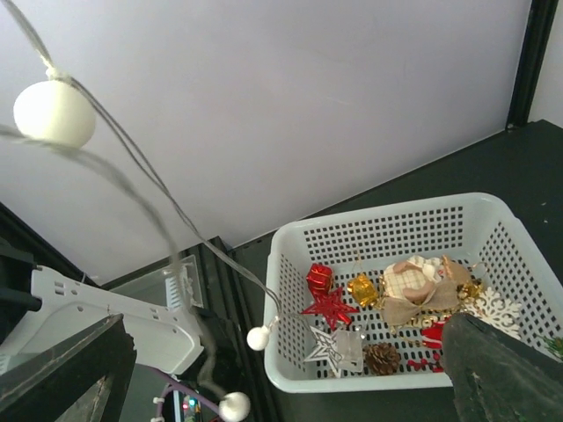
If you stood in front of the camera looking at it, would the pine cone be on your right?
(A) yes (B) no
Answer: (B) no
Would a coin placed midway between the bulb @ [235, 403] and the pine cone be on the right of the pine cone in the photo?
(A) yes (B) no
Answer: (B) no
